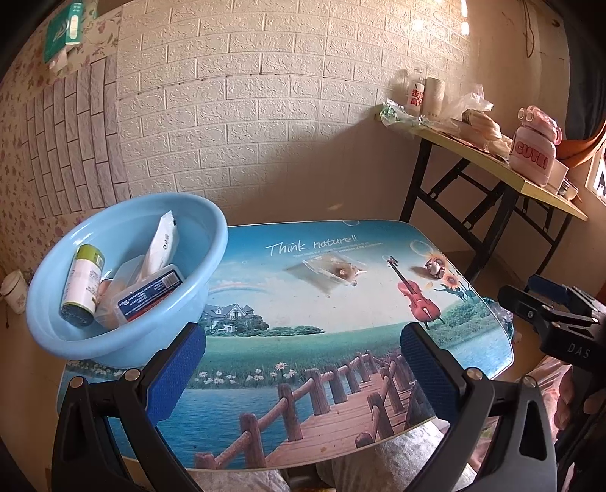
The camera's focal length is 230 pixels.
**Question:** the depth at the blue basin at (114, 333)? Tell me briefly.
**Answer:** The camera is separated from the blue basin at (114, 333) by 4.1 inches.

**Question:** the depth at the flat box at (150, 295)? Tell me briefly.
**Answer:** The camera is separated from the flat box at (150, 295) by 6.7 inches.

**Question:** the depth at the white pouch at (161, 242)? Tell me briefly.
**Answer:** The camera is separated from the white pouch at (161, 242) by 8.9 inches.

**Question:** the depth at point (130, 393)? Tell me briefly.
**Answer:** The camera is separated from point (130, 393) by 2.0 inches.

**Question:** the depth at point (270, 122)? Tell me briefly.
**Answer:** The camera is separated from point (270, 122) by 25.2 inches.

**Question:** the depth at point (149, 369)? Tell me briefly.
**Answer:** The camera is separated from point (149, 369) by 2.6 inches.

